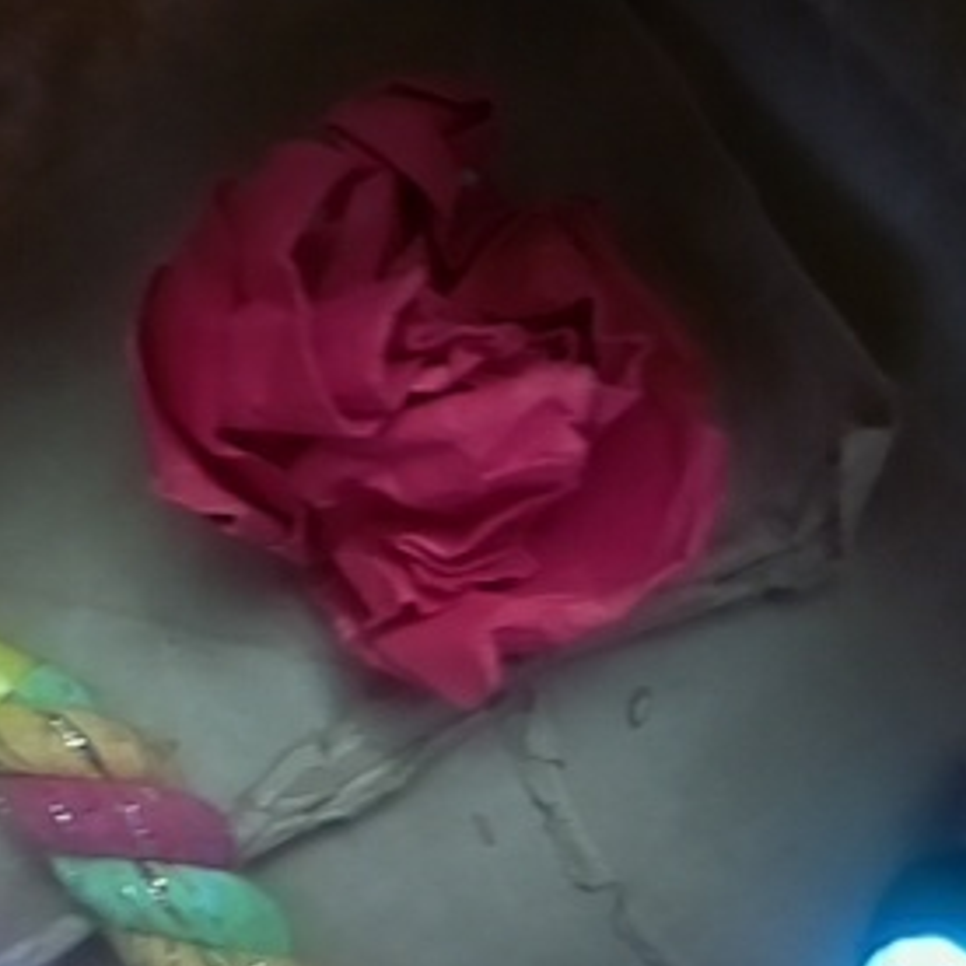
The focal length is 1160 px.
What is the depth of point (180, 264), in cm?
11.6
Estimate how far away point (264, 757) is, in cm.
14.6
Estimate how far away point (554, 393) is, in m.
0.104
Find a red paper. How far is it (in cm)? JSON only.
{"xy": [418, 383], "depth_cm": 10.6}
